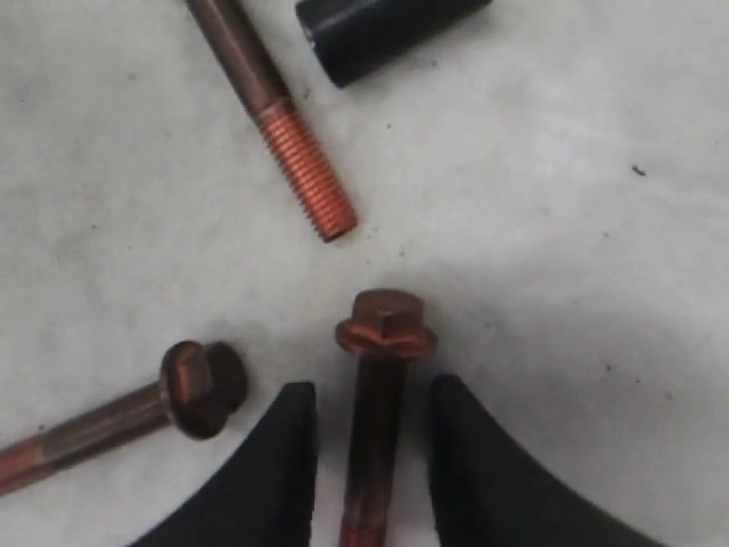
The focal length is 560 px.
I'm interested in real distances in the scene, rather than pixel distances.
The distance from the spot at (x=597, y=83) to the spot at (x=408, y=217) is 45 mm.
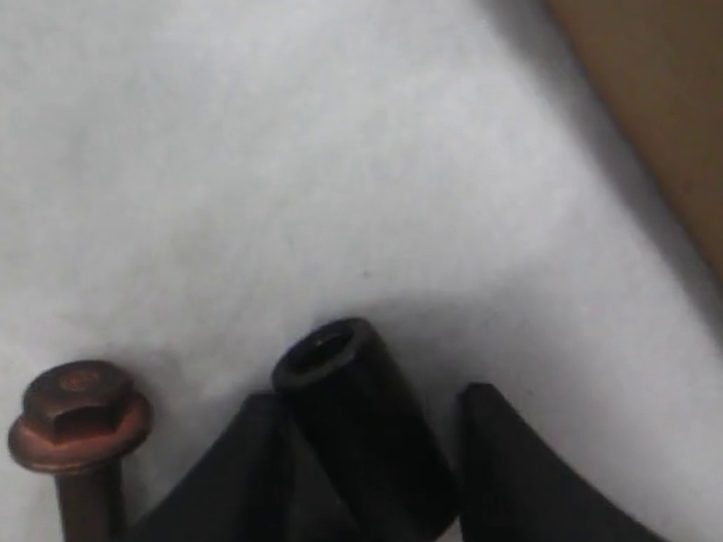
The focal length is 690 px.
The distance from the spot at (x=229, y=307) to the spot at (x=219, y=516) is 46 mm.
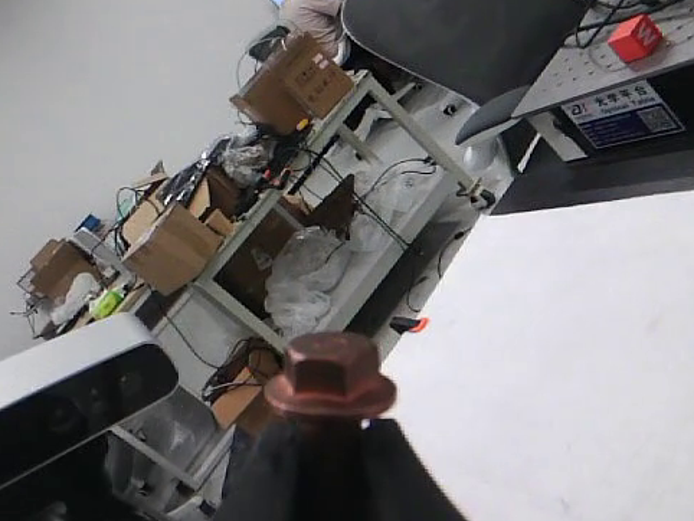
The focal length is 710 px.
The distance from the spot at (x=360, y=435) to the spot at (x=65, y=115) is 4574 mm.
